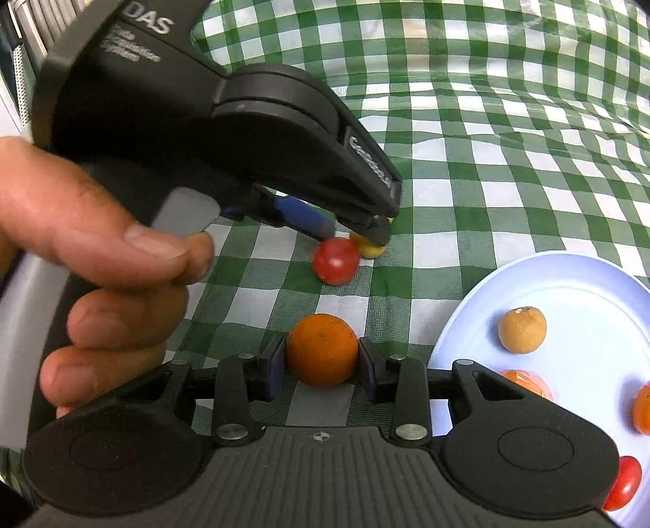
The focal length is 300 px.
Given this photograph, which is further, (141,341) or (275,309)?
(275,309)

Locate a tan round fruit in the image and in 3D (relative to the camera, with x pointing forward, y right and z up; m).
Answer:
(522, 329), at (0.132, 0.105, -0.030)

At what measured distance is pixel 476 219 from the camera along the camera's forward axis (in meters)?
0.209

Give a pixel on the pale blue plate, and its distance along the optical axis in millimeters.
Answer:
[569, 280], 147 millimeters

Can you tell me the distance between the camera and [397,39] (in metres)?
0.329

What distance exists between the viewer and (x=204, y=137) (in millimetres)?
82

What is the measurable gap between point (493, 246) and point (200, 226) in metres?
0.189

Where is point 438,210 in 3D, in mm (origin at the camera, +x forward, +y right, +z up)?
(223, 91, 48)

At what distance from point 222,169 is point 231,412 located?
0.081 meters

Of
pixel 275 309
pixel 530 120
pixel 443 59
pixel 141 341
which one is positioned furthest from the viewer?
pixel 443 59

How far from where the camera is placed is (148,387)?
0.076m

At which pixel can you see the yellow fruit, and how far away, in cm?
[370, 248], 19.7 cm

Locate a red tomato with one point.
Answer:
[622, 485]

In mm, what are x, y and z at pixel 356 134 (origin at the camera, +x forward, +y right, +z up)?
(95, 12, 47)

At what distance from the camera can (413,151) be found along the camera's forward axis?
10.50 inches

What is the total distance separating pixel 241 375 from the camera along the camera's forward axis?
83 mm

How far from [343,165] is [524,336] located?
0.125m

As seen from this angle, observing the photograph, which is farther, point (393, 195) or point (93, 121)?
point (393, 195)

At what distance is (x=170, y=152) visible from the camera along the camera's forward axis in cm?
8.4

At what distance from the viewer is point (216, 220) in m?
0.261

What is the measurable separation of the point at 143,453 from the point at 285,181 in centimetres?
10.0
